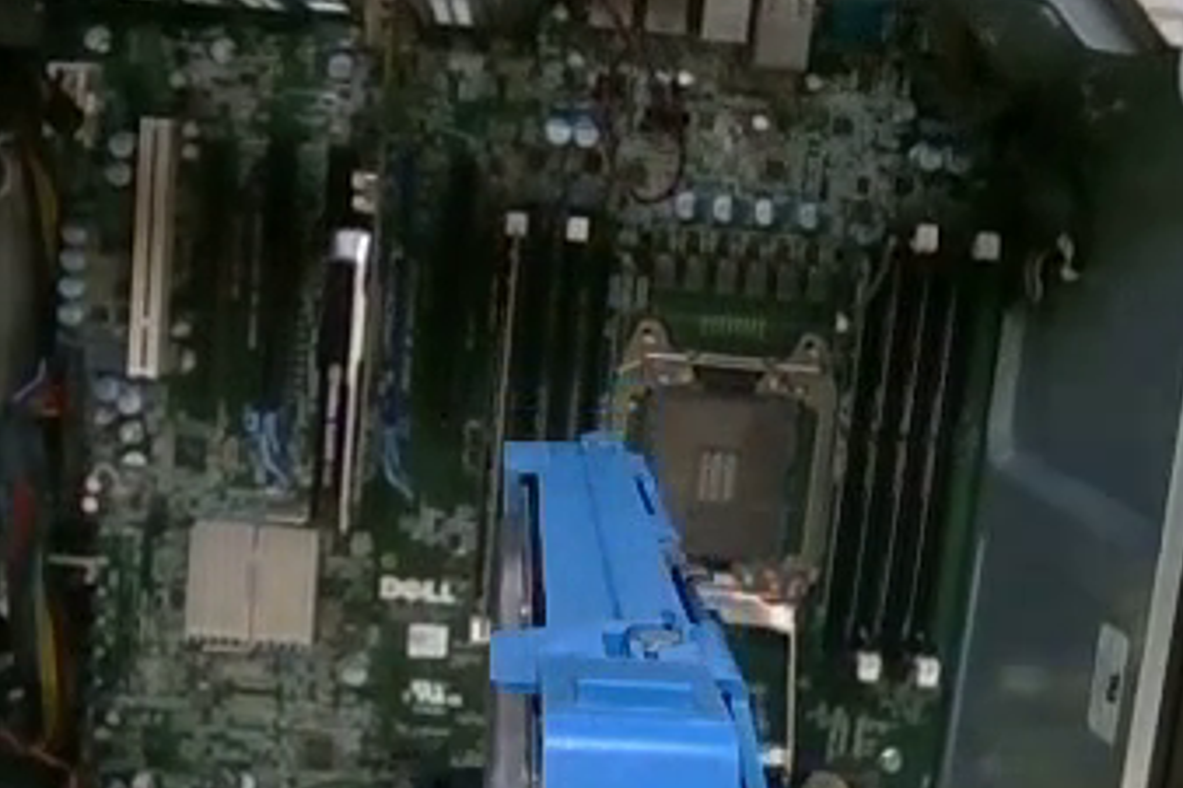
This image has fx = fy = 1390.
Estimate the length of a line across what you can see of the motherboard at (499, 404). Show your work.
Real span: about 32.2 cm
Edge pixels: (56, 372), (981, 439)
Span in pixels = sqrt((981 - 56)^2 + (439 - 372)^2) = 927 px
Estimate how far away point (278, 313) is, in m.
0.477
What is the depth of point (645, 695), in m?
0.128
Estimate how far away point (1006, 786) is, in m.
0.445
